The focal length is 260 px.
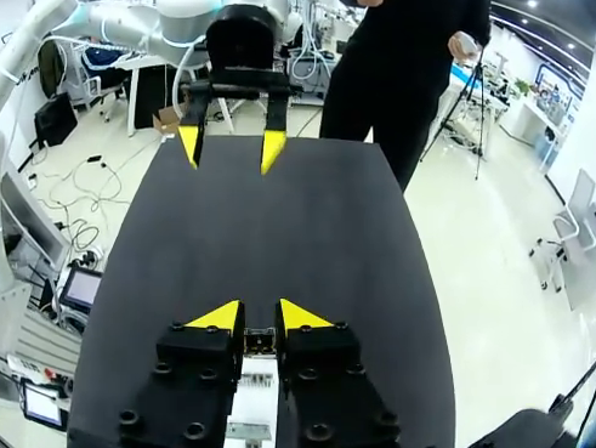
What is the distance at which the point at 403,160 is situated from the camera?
92.6 cm

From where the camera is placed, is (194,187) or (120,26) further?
(194,187)

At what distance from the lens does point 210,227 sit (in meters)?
0.512

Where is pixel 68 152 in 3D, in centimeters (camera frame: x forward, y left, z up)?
(176.8, 232.9, 71.7)

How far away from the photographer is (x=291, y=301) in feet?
1.416

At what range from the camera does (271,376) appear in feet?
1.121

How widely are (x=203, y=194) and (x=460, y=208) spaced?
6.511 ft

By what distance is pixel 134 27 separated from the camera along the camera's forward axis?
288mm

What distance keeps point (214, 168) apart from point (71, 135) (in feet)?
9.296

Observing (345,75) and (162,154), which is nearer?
(162,154)

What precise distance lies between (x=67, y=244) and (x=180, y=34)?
1599 mm

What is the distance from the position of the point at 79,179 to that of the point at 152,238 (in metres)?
1.909

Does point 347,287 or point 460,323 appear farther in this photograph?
point 460,323

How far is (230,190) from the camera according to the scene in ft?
1.909

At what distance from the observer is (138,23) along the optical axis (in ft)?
0.937

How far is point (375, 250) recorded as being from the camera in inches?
20.09

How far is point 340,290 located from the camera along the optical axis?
45.1 centimetres

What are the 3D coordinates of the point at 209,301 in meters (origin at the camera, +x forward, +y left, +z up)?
(0.415, 0.151, -0.137)

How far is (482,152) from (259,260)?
3101mm

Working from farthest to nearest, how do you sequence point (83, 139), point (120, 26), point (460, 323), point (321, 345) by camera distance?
point (83, 139), point (460, 323), point (120, 26), point (321, 345)

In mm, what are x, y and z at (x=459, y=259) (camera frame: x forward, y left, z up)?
(1492, -1107, -249)

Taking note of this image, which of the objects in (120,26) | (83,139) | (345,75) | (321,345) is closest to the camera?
(321,345)

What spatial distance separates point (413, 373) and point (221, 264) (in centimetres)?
40.5
